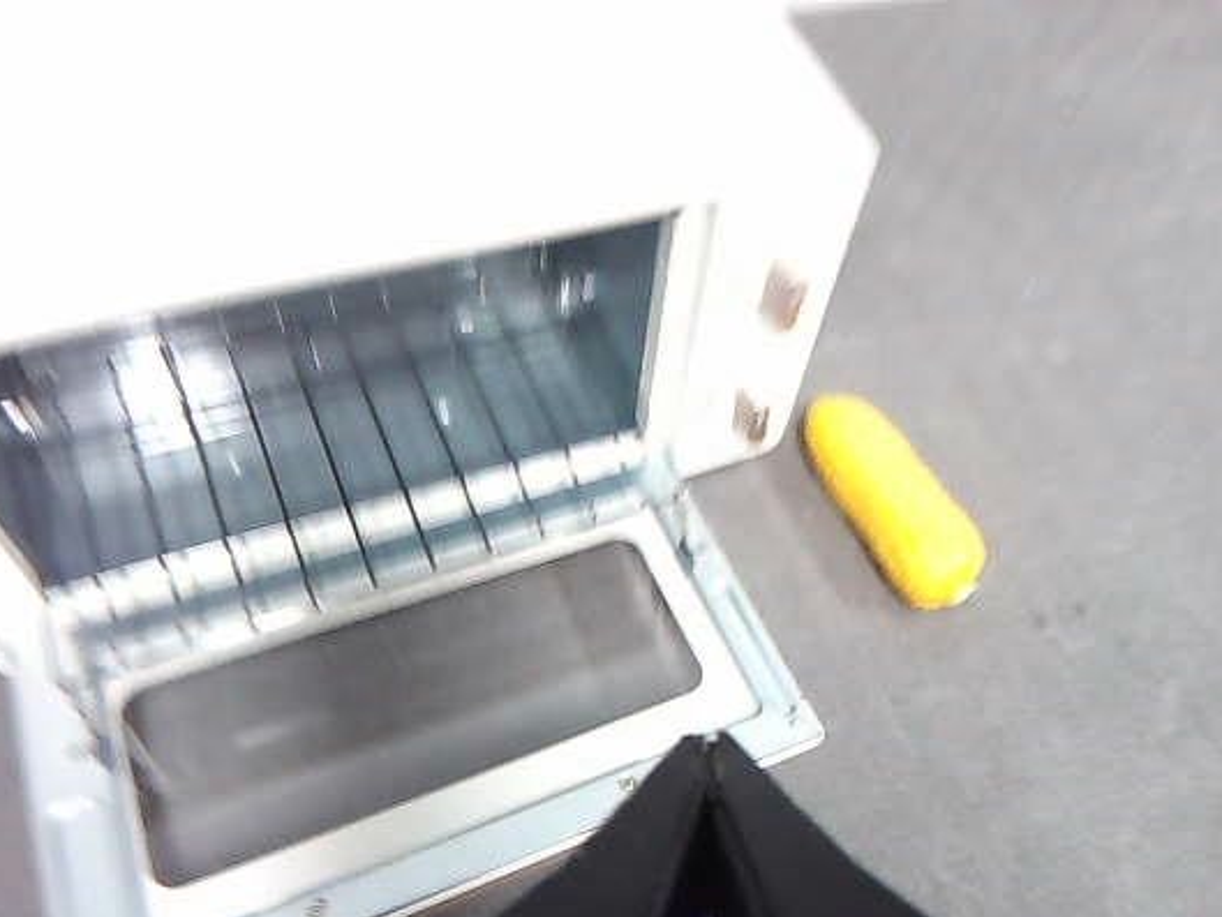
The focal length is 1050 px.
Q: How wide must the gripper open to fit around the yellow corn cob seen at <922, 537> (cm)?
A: 4.8 centimetres
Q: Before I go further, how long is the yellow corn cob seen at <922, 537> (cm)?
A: 13.0 centimetres
